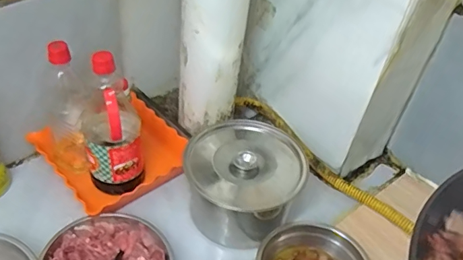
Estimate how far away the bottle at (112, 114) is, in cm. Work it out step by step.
Opposite edges: (98, 50), (125, 193)
Real span ≈ 24.4 cm
Apparent span = √((125 - 98)² + (193 - 50)²) = 146 px
Focal length ≈ 460 px
Depth = focal length × real span / apparent span = 460 × 24.4 / 146 = 76.9 cm
